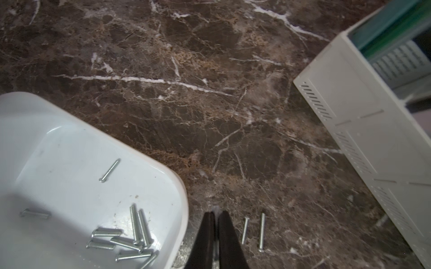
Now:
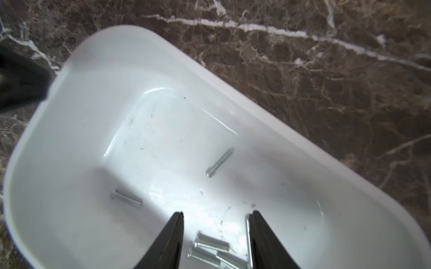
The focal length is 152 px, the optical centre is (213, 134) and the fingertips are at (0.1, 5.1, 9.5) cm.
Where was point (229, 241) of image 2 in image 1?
[122, 227]
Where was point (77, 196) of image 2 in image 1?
out of view
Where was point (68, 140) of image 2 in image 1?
out of view
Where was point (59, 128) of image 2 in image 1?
out of view
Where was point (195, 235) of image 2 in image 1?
[94, 229]
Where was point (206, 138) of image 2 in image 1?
[100, 155]
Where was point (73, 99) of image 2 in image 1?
out of view
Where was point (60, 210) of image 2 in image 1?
out of view
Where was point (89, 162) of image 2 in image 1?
[3, 189]
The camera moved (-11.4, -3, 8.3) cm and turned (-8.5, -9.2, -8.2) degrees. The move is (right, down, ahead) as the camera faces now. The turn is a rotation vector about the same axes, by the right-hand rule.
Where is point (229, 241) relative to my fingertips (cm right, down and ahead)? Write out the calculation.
In image 1: (122, 227)
Lens distortion: small
Without the rotation = (122, 227) rotated by (8.5, 9.2, 8.2) degrees = (148, 183)
Disparity in x = 148 - 229 = -81 px
Pixels from centre = 148 - 213 = -65 px
Depth = (focal length × move right - pixels from centre × move ahead) / disparity = (152 × (-11.4) - (-65) × 8.3) / (-81) = (-1732.8 - (-539.5)) / (-81) = -1193.3 / (-81) = 14.7 cm
Right of the camera ≈ 1.5 cm
Down from the camera ≈ 9.6 cm
Offset = (right, down, depth) - fingertips = (1.5, 9.6, 14.7) - (0.1, 5.1, 9.5) = (1.4, 4.5, 5.2) cm
If I closed now, would that point be between the fingertips? no
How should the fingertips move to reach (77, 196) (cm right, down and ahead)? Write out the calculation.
In image 1: out of view, so can't triangulate
Depth by eye ≈ 14.3 cm
Right of the camera ≈ -13.0 cm
Down from the camera ≈ 5.5 cm
Offset = (right, down, depth) - fingertips = (-13.0, 5.5, 14.3) - (0.1, 5.1, 9.5) = (-13.1, 0.4, 4.8) cm
If I closed now, would that point be between the fingertips? no
